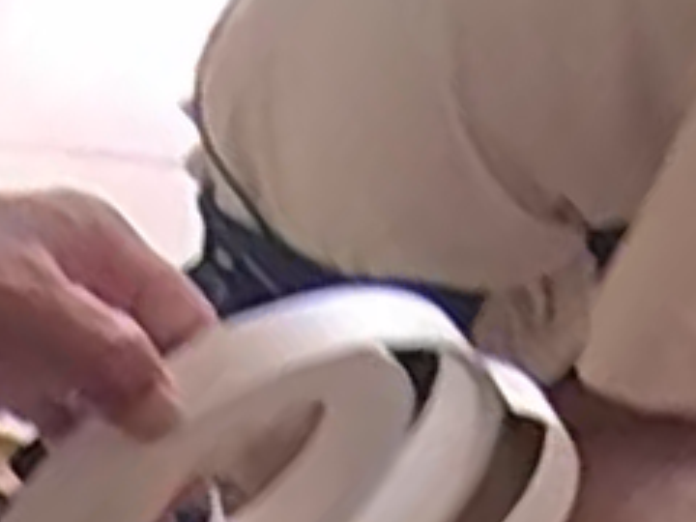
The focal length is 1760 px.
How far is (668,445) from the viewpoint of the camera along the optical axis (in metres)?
1.340

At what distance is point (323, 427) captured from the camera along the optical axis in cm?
59.6

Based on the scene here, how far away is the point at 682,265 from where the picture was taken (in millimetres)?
1044

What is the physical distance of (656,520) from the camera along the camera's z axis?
53.33 inches

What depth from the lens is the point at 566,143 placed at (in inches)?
43.50

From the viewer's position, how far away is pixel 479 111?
1121 millimetres

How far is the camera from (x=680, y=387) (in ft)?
3.422

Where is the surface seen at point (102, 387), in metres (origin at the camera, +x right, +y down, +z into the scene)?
(-0.068, 0.036, 0.507)

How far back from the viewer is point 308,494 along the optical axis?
2.011 feet

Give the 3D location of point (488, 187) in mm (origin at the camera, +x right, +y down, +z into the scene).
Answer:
(92, -49, 1155)

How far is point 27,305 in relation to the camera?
1.636 ft

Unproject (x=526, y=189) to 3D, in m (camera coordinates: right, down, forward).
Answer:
(0.117, -0.047, 1.151)

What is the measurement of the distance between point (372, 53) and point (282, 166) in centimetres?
11.5
